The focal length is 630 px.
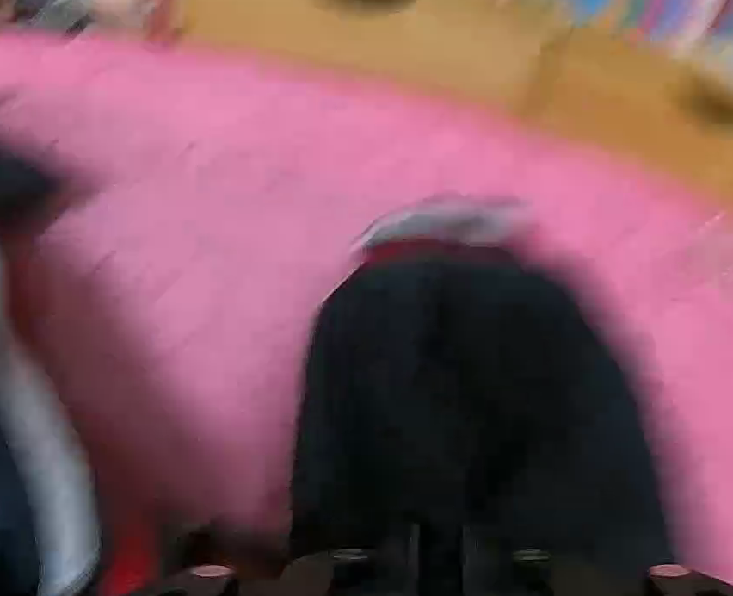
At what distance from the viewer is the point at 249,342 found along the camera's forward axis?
0.210 m

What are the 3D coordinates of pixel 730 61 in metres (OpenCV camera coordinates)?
(0.230, -0.162, 0.356)

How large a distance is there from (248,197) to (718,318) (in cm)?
21.4

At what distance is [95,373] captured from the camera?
189 millimetres

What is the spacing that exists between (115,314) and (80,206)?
0.071 metres

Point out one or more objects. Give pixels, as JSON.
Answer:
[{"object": "sleeve", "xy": [465, 383]}]

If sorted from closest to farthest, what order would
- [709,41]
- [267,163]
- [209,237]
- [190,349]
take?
1. [190,349]
2. [209,237]
3. [267,163]
4. [709,41]

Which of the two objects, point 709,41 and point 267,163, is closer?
point 267,163

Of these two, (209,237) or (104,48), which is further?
(104,48)

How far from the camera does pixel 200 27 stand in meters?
0.403

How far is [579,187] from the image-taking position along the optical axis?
33.4 centimetres

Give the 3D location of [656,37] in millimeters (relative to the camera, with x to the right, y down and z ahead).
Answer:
(173, -167, 353)

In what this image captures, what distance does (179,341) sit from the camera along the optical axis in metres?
0.205

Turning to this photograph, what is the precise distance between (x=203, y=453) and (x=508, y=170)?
0.225 meters

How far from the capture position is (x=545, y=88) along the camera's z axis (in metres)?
0.380

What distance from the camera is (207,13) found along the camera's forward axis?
39.7cm

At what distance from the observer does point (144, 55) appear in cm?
38.2

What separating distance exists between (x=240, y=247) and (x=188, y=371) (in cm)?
6.6
